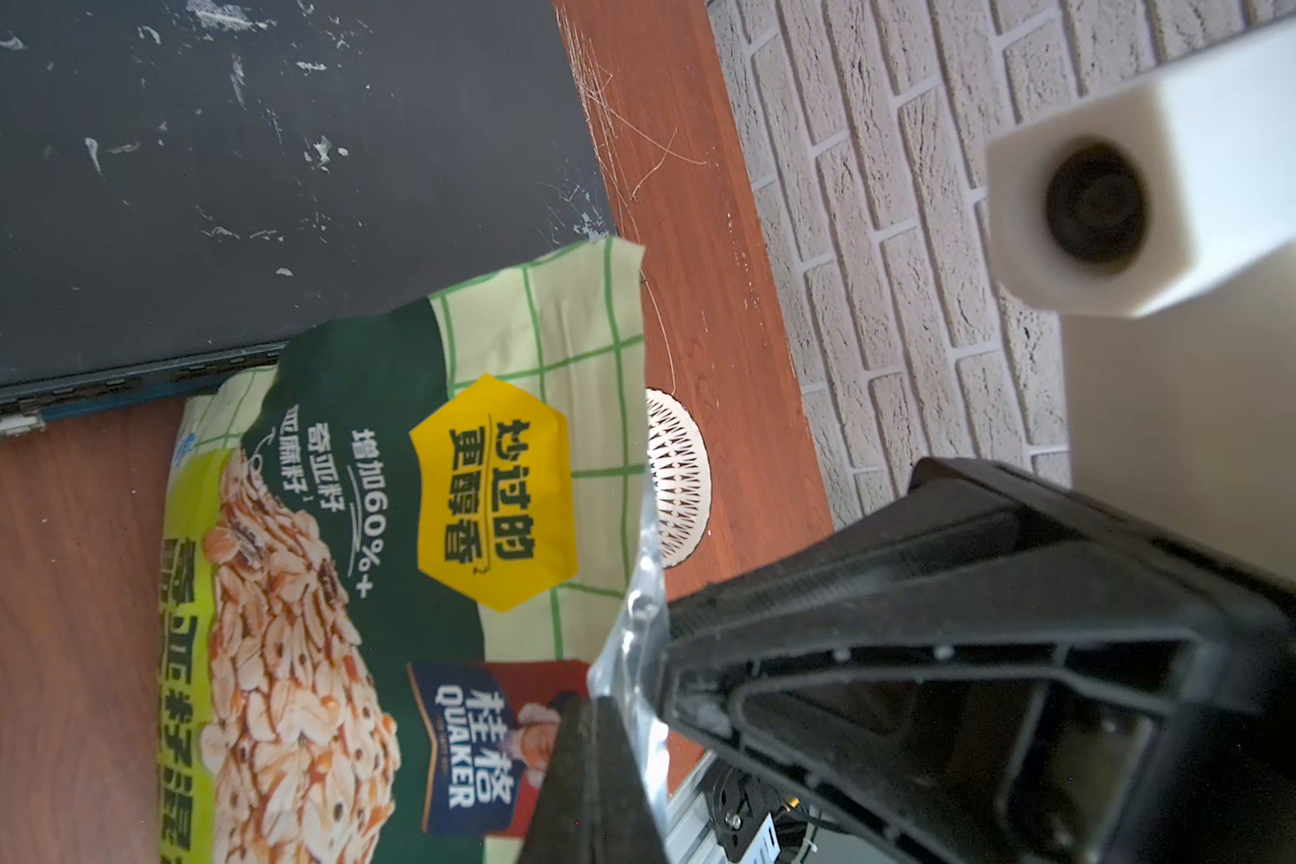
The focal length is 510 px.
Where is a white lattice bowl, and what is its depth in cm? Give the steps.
Position in the image: (673, 446)
Endpoints: (668, 394), (692, 551)
Apparent size = sqrt((692 - 668)^2 + (551 - 394)^2) = 159 px
Actual size ≈ 10.8 cm
Distance from the camera = focal length * actual size / apparent size = 510 * 10.8 / 159 = 34.6 cm
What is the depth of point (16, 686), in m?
0.179
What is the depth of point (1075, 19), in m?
0.447
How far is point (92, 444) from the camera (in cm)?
20.1
